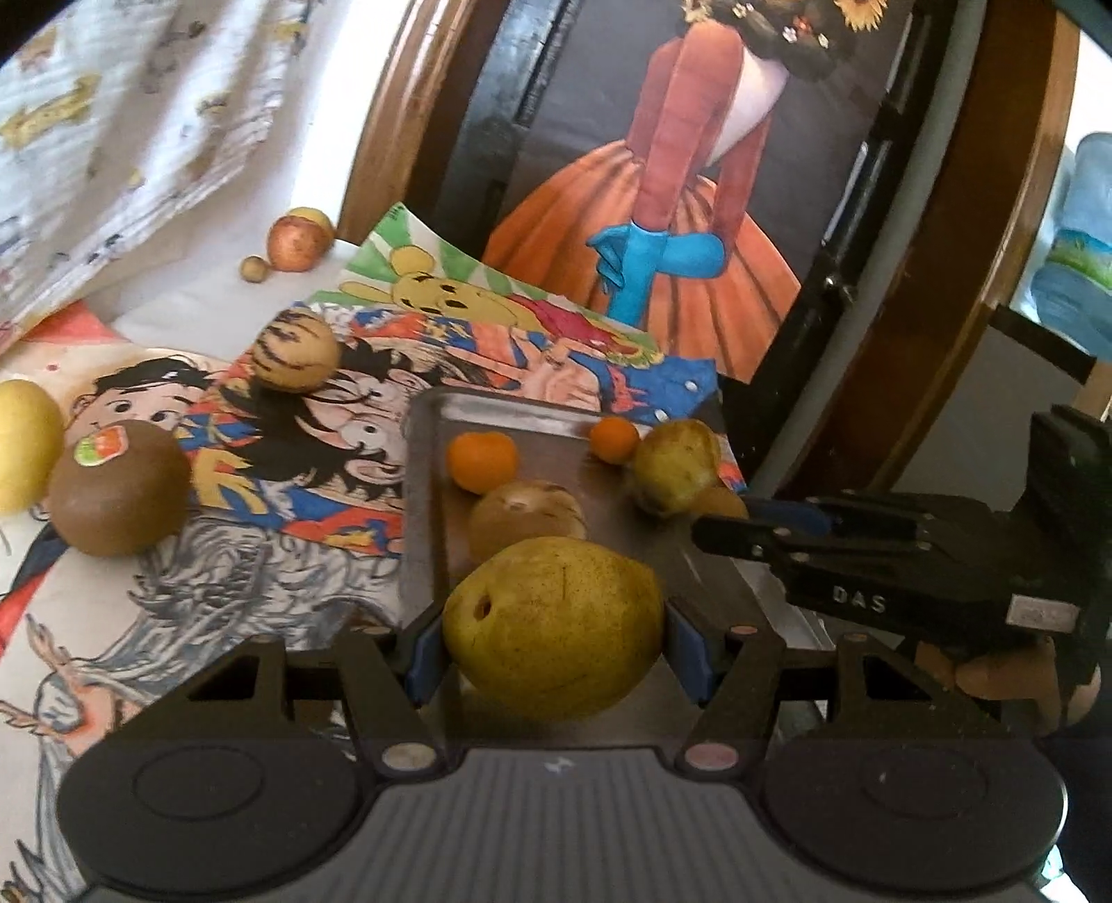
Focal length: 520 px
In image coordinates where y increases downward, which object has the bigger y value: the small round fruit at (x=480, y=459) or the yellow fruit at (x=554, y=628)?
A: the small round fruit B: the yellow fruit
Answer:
B
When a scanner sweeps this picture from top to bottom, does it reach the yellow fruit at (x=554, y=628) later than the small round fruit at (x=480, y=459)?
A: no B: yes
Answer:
B
